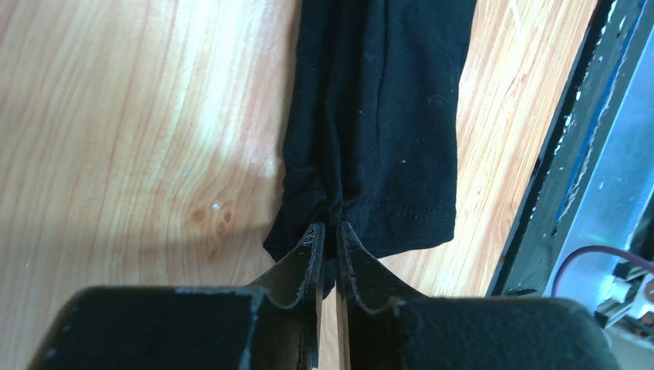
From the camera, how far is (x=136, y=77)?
10.0 centimetres

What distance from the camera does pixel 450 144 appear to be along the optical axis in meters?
0.17

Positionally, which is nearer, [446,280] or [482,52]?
[482,52]

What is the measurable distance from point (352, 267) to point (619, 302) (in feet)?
3.06

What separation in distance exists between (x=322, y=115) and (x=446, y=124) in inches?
2.61

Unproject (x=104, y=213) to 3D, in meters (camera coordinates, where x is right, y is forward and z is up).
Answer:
(-0.073, 0.106, -0.008)

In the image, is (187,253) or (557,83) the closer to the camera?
(187,253)

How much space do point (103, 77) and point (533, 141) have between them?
29.6cm

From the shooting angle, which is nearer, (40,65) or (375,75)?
(40,65)

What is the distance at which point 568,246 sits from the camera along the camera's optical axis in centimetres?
41.9

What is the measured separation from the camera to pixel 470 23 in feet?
0.58

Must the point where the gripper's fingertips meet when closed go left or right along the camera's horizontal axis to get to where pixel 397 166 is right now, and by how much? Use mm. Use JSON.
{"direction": "right", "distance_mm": 32}

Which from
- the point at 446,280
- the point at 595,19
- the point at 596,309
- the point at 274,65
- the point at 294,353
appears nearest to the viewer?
the point at 294,353

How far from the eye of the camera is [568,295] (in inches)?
19.65

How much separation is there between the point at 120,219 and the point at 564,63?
32.5 centimetres

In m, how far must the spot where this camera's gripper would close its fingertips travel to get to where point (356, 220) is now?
0.01

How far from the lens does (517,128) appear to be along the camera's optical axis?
0.25m

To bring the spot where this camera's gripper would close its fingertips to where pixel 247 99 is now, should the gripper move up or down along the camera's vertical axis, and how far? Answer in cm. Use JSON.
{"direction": "up", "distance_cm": 5.0}

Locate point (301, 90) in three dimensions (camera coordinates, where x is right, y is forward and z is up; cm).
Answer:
(-1.2, 13.1, 3.8)

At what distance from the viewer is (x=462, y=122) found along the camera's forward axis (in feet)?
0.68

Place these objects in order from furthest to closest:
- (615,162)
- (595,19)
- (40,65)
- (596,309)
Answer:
(596,309)
(615,162)
(595,19)
(40,65)

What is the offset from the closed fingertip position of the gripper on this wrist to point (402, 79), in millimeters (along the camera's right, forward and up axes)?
(34, 4, 67)

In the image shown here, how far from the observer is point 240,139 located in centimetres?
12.5

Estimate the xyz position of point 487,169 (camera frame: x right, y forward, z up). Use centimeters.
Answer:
(11.3, 24.5, 1.4)

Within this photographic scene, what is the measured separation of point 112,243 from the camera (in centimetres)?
11.0

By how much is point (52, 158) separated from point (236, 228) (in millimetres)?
64
